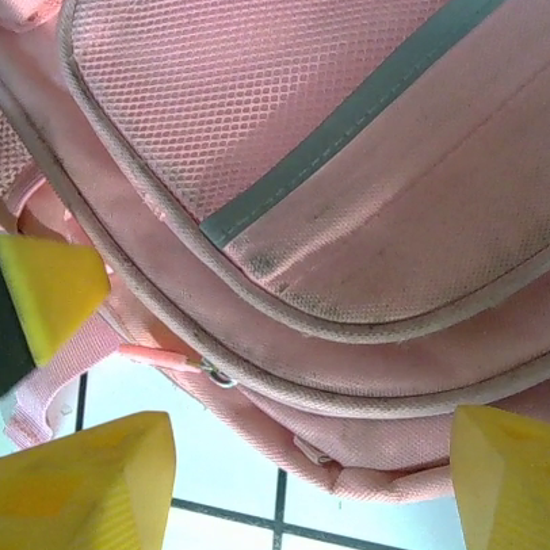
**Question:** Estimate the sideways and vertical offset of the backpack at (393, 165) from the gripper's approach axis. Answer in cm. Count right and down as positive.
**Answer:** [1.9, -3.3]

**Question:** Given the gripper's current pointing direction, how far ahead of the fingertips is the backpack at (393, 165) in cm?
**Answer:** 4.8

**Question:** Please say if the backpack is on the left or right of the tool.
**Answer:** right

